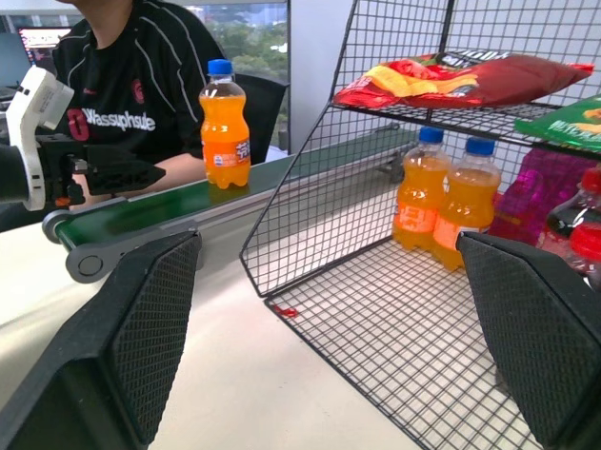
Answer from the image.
| Distance (pixel [550, 385], the person at [138, 73]) | 34.2 in |
| depth at the person at [138, 73] | 30.3 in |
| nearest to cam (pixel [484, 421]|pixel [550, 385]) | pixel [550, 385] |
| pixel [451, 412] minus pixel [160, 350] depth | 8.6 in |
